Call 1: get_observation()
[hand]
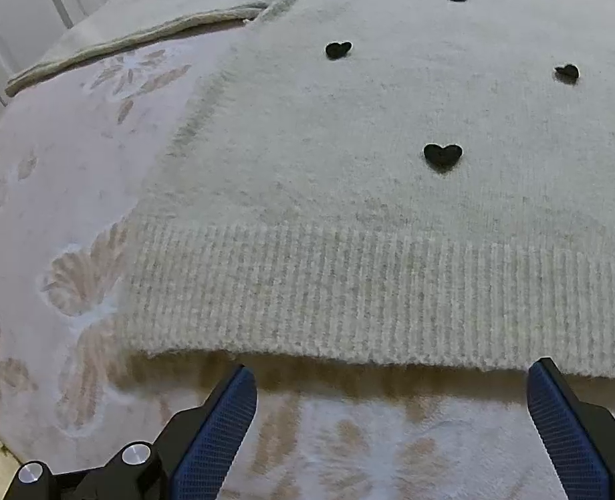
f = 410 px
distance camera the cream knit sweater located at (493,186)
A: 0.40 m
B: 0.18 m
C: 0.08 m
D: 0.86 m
B
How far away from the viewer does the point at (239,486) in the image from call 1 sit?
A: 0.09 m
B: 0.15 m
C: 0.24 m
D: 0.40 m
B
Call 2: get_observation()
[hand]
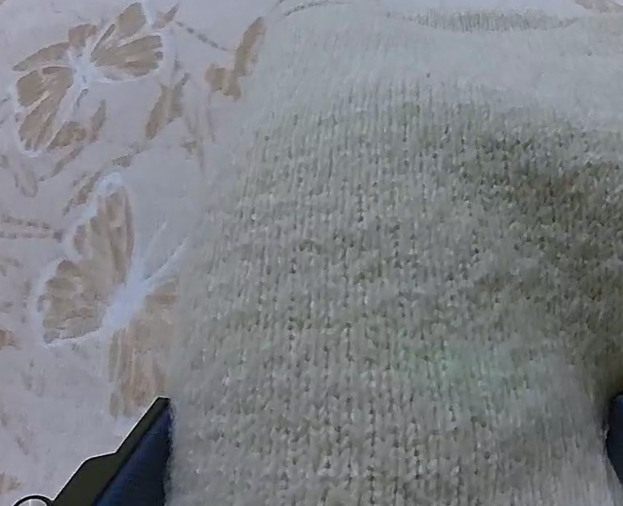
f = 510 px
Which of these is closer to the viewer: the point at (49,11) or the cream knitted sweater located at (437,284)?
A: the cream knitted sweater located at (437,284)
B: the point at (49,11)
A
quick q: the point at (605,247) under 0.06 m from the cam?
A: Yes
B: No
B
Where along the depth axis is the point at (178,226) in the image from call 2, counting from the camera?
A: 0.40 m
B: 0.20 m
B
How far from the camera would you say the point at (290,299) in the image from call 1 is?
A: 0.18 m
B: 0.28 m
A
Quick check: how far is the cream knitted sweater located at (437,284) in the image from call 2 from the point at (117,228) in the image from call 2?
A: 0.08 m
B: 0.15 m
B
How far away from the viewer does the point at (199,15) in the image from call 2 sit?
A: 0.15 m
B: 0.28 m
B
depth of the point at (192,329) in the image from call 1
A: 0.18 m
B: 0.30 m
A
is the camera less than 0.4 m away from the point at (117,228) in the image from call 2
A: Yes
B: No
A
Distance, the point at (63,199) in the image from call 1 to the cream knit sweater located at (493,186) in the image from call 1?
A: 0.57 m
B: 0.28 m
B
